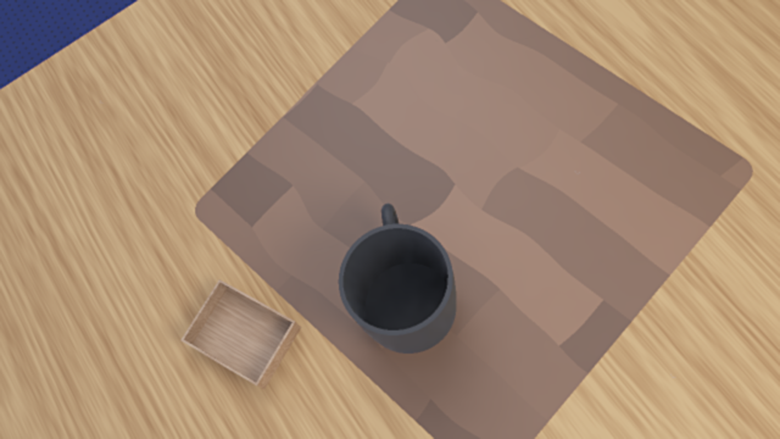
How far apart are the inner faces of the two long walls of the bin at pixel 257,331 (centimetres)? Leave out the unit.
5.6
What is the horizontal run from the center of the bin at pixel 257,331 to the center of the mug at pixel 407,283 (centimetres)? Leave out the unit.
14.3
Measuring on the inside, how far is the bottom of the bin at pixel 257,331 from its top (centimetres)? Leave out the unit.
1.9
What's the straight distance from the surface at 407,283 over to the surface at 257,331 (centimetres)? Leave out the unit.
13.5
